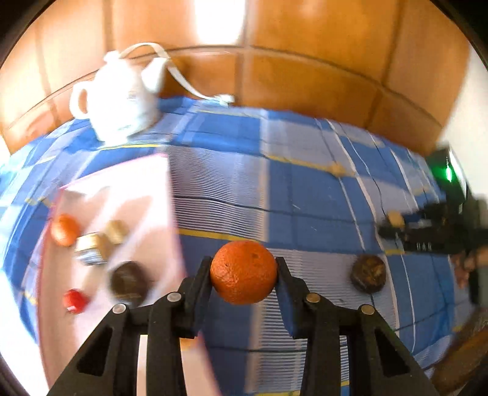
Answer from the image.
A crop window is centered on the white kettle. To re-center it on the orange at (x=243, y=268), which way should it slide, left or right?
right

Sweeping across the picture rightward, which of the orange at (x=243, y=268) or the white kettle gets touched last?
the orange

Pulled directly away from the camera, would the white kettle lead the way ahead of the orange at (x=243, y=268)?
yes

